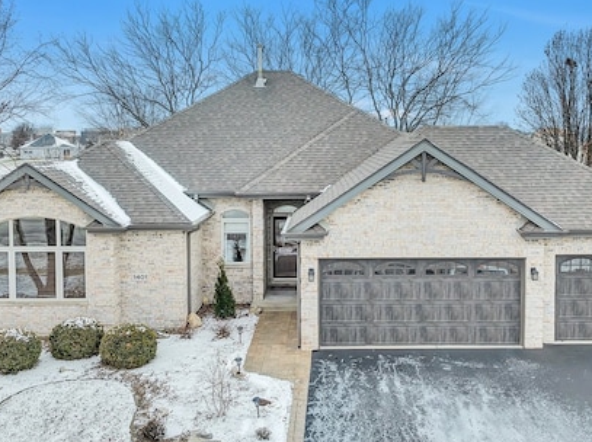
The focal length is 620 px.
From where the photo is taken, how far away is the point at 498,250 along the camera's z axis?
47.7 feet

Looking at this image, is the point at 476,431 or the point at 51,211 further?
the point at 51,211

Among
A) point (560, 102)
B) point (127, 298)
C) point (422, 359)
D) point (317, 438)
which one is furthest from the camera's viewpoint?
point (560, 102)

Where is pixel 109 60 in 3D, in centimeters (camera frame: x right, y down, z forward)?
(-1023, -883, 3546)

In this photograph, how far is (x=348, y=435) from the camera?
10221mm

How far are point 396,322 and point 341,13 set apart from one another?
26.3m

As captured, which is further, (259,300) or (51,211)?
(259,300)

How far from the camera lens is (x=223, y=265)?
19162 millimetres

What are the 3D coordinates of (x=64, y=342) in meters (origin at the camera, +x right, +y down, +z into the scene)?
(-5.25, 2.77, 14.33)

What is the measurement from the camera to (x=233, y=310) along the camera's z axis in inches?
707

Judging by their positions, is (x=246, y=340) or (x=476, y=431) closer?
(x=476, y=431)

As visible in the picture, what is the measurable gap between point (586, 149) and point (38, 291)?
82.7 feet

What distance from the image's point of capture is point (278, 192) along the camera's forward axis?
61.7ft

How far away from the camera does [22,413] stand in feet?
37.3

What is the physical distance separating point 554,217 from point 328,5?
2563 cm

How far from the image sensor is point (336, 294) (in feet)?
49.1

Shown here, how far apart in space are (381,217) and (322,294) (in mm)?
2348

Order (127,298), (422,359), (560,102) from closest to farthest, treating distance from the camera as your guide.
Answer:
(422,359)
(127,298)
(560,102)

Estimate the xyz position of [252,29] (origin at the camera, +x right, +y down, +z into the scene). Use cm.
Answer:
(-254, -1129, 3768)

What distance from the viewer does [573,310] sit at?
48.7 feet

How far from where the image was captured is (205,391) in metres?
12.0

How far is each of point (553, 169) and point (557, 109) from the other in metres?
15.3

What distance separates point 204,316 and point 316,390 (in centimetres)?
665
